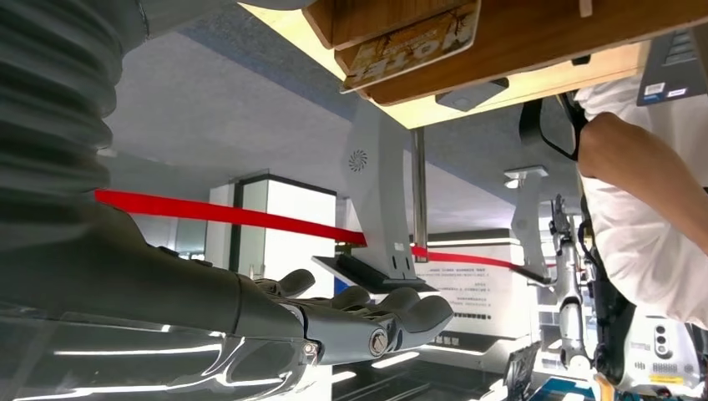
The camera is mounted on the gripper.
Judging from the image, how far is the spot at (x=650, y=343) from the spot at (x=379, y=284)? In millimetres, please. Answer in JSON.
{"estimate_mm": 1266}
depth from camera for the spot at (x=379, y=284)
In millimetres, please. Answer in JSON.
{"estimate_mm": 1294}
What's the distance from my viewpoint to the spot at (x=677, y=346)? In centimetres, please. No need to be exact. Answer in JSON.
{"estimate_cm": 156}
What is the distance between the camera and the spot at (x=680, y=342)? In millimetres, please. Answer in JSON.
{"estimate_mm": 1559}
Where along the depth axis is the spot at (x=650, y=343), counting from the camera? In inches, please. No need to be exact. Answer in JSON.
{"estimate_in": 62}
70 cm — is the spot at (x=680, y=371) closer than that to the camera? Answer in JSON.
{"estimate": false}
